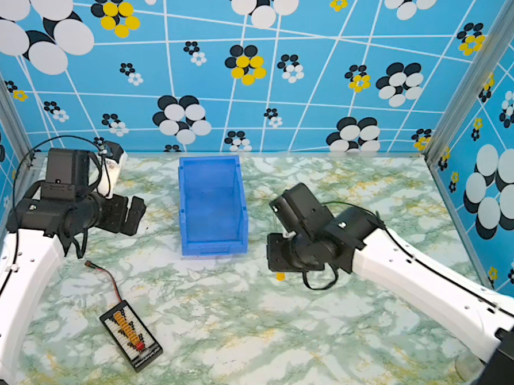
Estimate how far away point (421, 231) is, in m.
1.054
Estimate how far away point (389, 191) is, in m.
1.136
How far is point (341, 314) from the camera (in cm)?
92.3
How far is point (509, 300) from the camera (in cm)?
46.1
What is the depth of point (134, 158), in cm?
122.2
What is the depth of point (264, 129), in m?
1.207
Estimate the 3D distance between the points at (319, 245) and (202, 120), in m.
0.682
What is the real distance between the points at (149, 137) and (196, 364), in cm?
64.1
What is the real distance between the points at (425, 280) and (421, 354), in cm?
47.2
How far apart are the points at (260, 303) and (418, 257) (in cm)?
47.0
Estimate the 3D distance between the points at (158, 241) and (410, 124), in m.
0.769
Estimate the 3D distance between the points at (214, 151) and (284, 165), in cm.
21.2
